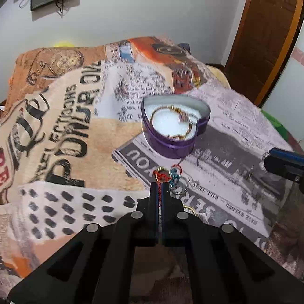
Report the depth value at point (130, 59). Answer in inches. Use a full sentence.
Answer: Measured from the camera, point (130, 59) is 17.9 in away.
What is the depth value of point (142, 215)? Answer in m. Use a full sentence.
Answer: The estimated depth of point (142, 215) from the camera is 0.078 m.
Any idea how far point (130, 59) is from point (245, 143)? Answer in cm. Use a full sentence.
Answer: From point (130, 59) to point (245, 143) it is 48.5 cm.
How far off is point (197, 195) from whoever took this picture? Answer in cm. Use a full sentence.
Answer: The distance between the lens and point (197, 195) is 14.6 cm.
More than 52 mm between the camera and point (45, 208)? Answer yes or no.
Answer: Yes.
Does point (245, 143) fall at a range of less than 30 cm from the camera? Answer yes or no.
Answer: Yes.
